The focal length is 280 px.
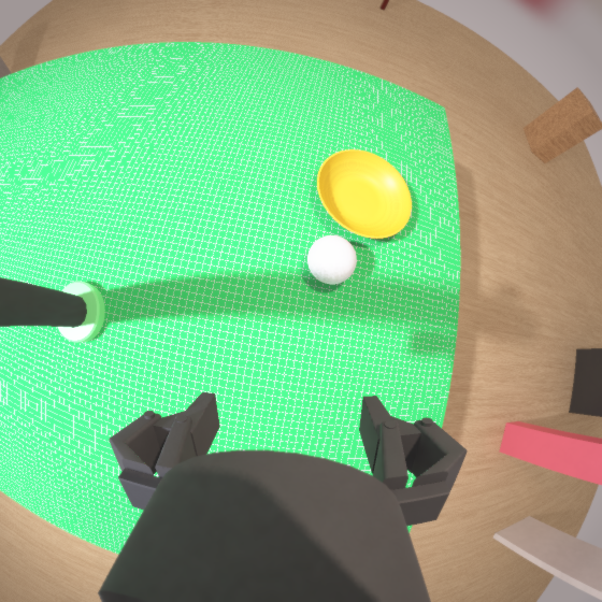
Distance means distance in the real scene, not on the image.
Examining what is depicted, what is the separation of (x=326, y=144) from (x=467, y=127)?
5.885 ft

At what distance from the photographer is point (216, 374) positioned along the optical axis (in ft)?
1.164

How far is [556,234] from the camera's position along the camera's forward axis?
151.7 centimetres

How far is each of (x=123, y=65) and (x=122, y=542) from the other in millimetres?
994

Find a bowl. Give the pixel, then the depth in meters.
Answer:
(364, 194), 0.429 meters

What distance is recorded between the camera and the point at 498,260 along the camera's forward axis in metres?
1.301

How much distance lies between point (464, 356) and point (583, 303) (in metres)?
1.729

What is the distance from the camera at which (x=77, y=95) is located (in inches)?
14.03

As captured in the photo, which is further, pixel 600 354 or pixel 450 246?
pixel 600 354

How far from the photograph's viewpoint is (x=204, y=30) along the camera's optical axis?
1182mm

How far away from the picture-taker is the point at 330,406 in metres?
0.377

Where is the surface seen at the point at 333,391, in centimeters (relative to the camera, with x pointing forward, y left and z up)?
(38.1, -4.7, -13.1)

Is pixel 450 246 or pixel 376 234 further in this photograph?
pixel 450 246

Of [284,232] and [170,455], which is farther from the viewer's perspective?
[284,232]

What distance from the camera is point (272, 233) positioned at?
0.395m

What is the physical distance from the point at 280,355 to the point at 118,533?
1.451 feet

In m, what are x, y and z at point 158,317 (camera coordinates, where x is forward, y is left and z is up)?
(0.349, 0.198, -0.023)

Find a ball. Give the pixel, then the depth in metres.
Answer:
(331, 259), 0.338 metres

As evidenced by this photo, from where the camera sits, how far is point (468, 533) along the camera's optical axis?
106.0 centimetres
